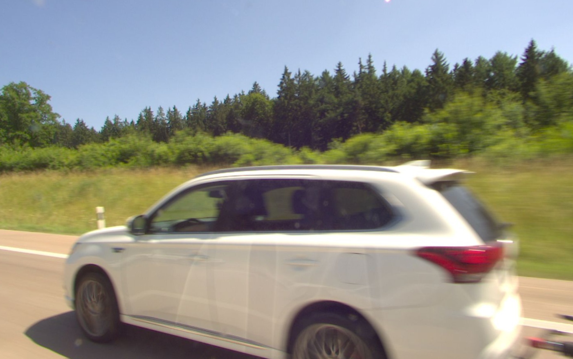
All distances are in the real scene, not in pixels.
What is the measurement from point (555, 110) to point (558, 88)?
1942mm

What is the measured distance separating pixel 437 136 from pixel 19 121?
82218mm

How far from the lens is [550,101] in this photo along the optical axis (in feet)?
124

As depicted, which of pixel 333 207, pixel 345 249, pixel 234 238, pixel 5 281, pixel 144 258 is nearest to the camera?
pixel 345 249

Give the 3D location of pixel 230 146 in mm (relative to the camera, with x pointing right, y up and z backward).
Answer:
(-3606, 2044, -25920)

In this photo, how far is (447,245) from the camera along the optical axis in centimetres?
233

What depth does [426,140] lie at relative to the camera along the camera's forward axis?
19832 millimetres

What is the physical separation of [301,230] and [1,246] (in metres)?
11.7

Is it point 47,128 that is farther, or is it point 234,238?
point 47,128

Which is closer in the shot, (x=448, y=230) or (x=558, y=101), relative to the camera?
(x=448, y=230)

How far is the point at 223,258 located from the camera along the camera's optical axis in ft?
10.3

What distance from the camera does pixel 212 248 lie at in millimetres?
3221

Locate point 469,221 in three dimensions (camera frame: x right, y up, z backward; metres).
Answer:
(1.10, -0.24, -2.41)

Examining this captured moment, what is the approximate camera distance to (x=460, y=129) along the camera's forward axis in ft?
65.2

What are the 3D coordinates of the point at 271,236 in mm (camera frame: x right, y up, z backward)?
(-117, -436, -3198)

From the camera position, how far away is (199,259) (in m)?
3.21

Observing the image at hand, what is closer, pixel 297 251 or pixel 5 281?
pixel 297 251

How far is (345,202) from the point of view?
9.23 ft

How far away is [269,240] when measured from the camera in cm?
305

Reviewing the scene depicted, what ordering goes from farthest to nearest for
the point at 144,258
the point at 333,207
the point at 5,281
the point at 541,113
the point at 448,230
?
the point at 541,113 > the point at 5,281 > the point at 144,258 > the point at 333,207 > the point at 448,230

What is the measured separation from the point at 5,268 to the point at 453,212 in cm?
877

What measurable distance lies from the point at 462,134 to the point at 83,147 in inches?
1182

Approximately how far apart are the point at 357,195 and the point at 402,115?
7970cm
